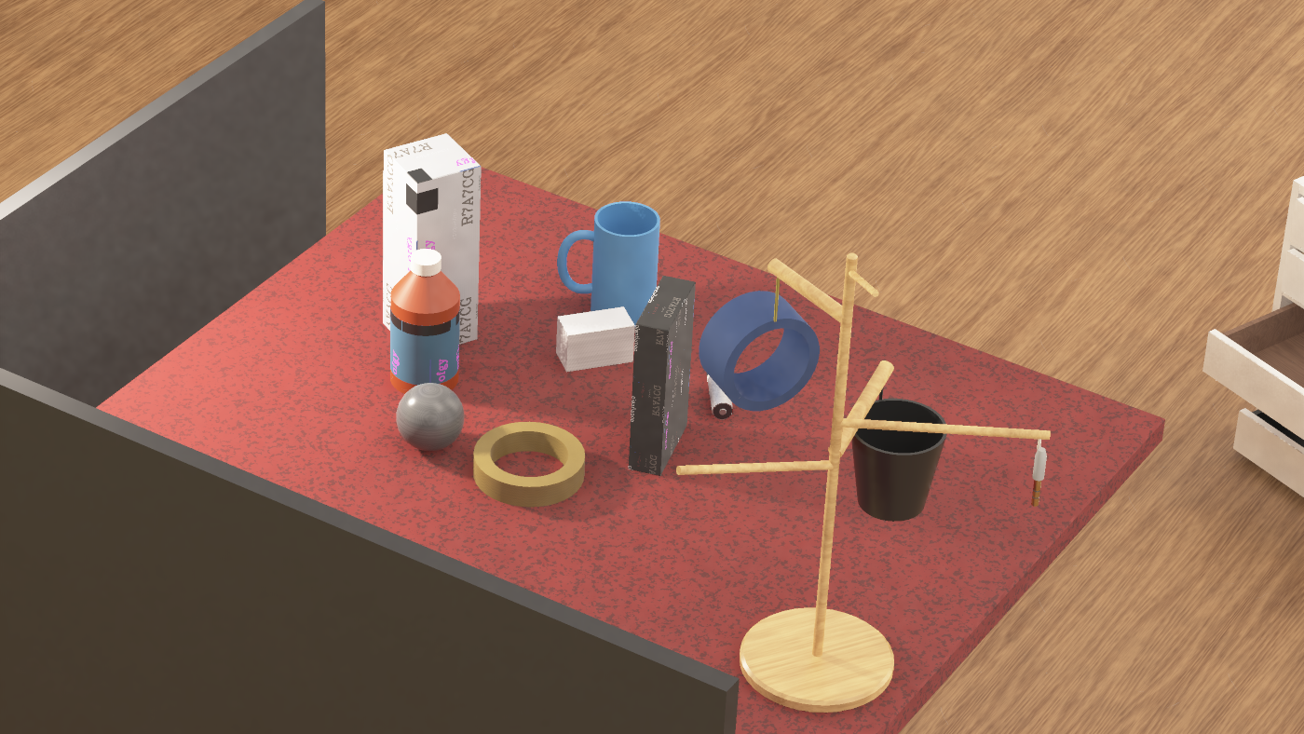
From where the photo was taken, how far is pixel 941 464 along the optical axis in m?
3.758

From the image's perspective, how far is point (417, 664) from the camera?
3221mm

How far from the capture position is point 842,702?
3428 millimetres

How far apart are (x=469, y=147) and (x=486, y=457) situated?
2311 millimetres

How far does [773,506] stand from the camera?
145.20 inches

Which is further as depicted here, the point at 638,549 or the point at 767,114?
the point at 767,114

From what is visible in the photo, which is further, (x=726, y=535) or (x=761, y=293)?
(x=726, y=535)

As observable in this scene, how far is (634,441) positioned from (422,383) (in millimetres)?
239

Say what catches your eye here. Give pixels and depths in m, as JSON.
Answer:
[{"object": "box", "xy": [433, 219], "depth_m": 3.787}]

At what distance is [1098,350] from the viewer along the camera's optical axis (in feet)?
18.269

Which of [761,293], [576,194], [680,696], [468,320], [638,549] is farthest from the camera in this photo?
[576,194]

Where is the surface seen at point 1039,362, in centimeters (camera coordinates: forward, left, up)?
(553.6, -56.2, 0.6)

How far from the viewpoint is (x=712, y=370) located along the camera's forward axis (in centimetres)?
337.5

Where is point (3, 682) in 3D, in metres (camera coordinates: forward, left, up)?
(3.544, 0.602, -0.293)

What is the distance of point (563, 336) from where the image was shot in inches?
151.57

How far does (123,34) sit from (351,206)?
0.638 m

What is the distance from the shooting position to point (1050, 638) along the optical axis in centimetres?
500.5

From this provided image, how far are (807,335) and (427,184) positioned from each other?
54.8cm
